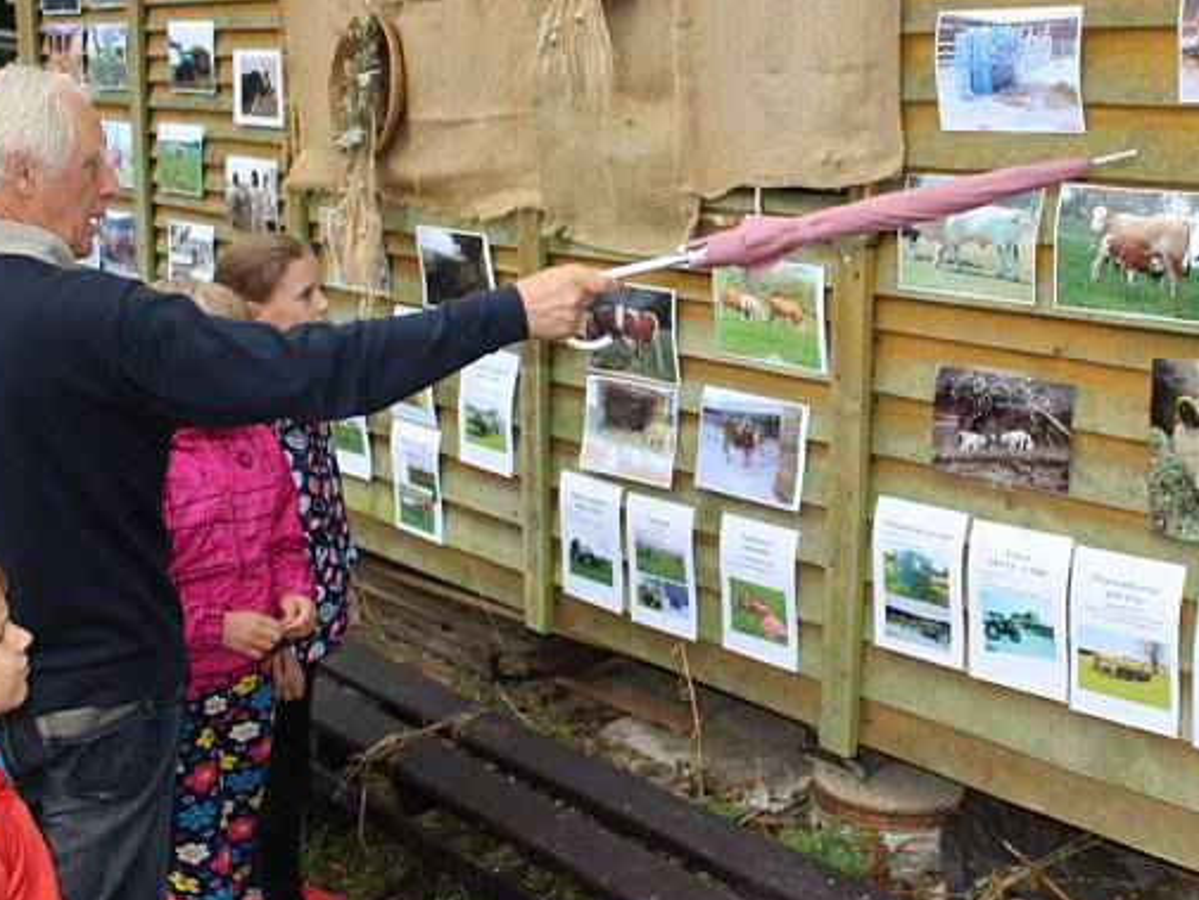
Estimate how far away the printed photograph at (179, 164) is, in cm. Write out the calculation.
Opposite edges: (179, 123), (179, 195)
Real size ≈ 31.3 cm
Apparent size = 195 − 123 = 72 px
Focal length ≈ 1450 px
Depth = focal length × real size ÷ apparent size = 1450 × 31.3 ÷ 72 = 630.3 cm
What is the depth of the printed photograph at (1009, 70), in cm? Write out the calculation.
Opposite edges: (934, 70), (1082, 70)
Real size ≈ 34.6 cm
Apparent size = 1082 − 934 = 148 px
Depth = focal length × real size ÷ apparent size = 1450 × 34.6 ÷ 148 = 339.0 cm
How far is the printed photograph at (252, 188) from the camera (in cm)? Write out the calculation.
Opposite edges: (251, 156), (251, 232)
Real size ≈ 30.8 cm
Apparent size = 232 − 156 = 76 px
Depth = focal length × real size ÷ apparent size = 1450 × 30.8 ÷ 76 = 587.6 cm
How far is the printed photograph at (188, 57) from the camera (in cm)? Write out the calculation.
Opposite edges: (191, 19), (193, 93)
Real size ≈ 31.3 cm
Apparent size = √((193 − 191)² + (93 − 19)²) = 74 px
Depth = focal length × real size ÷ apparent size = 1450 × 31.3 ÷ 74 = 613.3 cm
